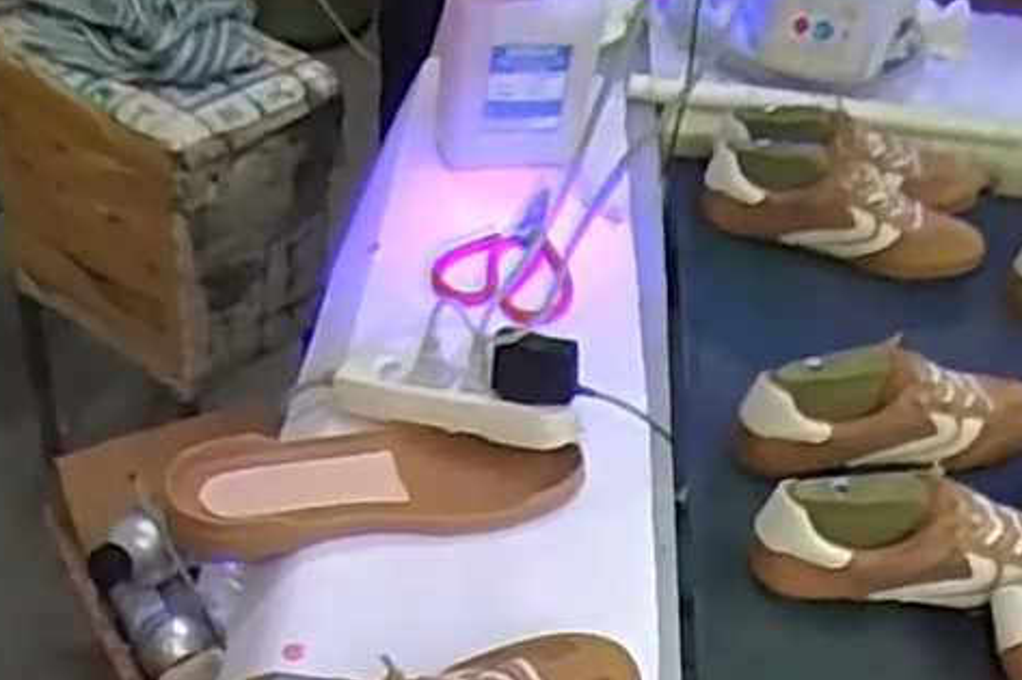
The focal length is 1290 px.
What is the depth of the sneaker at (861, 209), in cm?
120.3
